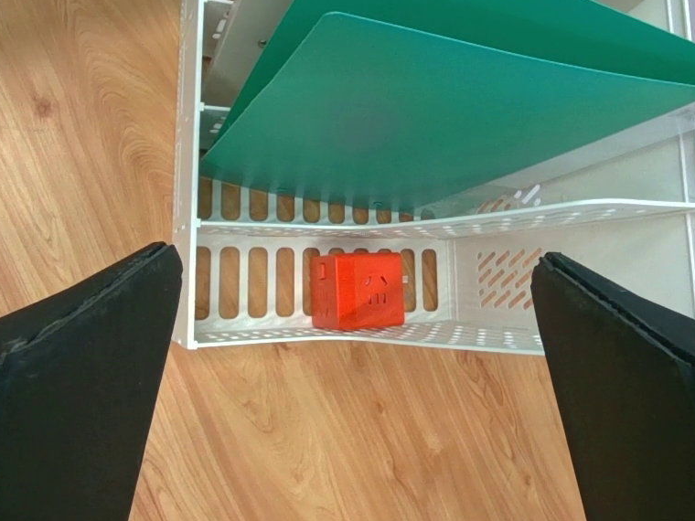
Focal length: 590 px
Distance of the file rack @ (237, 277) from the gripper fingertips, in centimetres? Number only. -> 35.7
